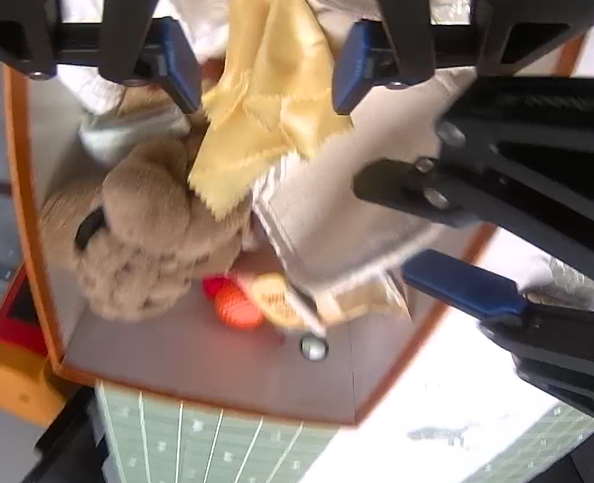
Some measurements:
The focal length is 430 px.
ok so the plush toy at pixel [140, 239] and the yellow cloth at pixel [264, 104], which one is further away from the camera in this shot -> plush toy
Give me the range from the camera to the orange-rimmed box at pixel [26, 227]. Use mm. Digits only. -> 188
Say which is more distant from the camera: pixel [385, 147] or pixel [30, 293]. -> pixel [30, 293]
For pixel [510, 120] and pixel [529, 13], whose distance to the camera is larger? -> pixel [510, 120]
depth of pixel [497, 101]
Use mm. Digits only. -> 92
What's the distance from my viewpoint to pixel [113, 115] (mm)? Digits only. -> 211
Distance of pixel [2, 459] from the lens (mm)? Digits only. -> 878
